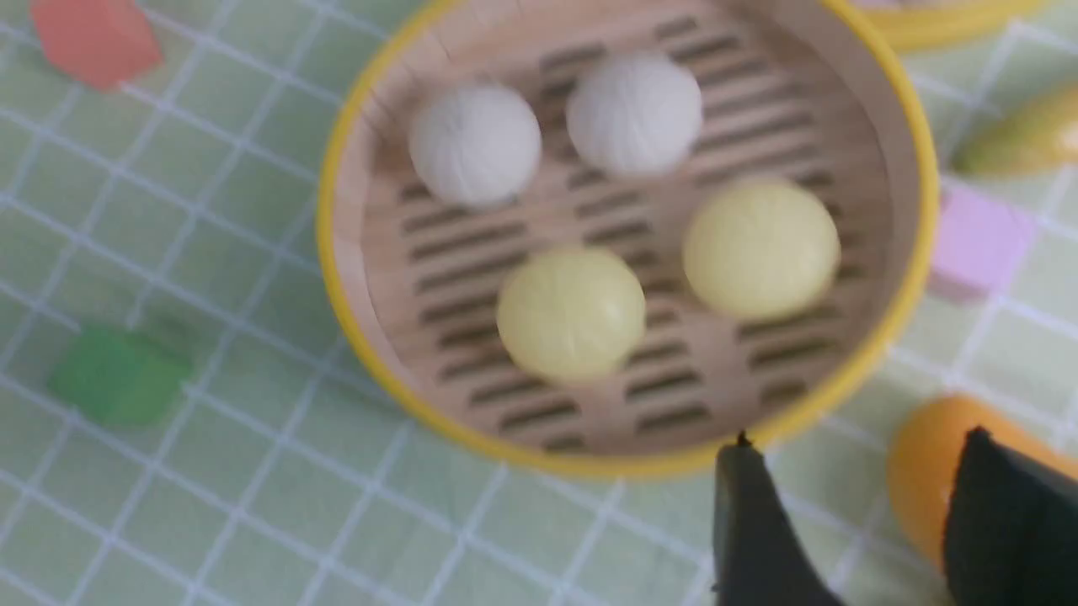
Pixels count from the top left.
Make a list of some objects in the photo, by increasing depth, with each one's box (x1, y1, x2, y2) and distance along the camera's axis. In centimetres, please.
- yellow bun: [683, 179, 841, 322], 27.9 cm
- yellow bun: [496, 247, 646, 382], 28.4 cm
- pink block: [930, 187, 1037, 302], 28.5 cm
- yellow-green toy vegetable: [953, 85, 1078, 177], 28.6 cm
- round steamer basket: [318, 0, 938, 476], 29.5 cm
- green block: [47, 325, 192, 426], 34.3 cm
- red block: [31, 0, 162, 90], 37.6 cm

